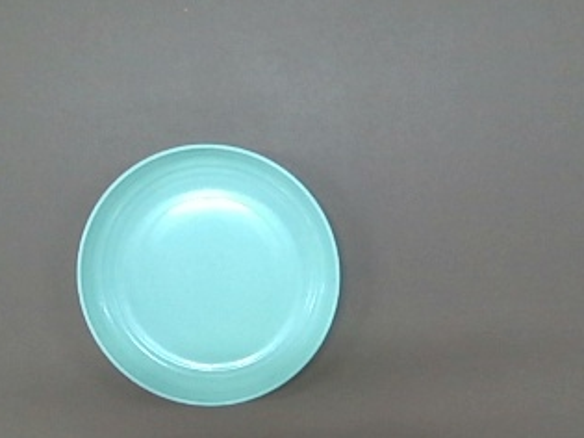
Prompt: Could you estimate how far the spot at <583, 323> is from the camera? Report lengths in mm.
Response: around 568 mm

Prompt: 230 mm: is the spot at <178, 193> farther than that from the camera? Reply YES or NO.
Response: YES

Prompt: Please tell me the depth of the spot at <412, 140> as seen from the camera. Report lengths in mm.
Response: around 564 mm

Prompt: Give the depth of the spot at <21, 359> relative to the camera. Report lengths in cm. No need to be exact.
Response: around 56 cm

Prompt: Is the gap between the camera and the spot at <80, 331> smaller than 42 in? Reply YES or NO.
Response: YES

